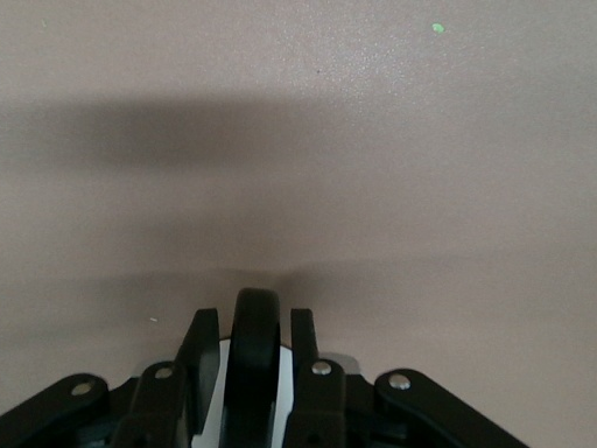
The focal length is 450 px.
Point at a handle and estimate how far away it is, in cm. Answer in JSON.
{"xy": [253, 366], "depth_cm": 14.3}
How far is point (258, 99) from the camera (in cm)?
18.4
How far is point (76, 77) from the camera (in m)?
0.181
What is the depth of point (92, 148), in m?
0.186
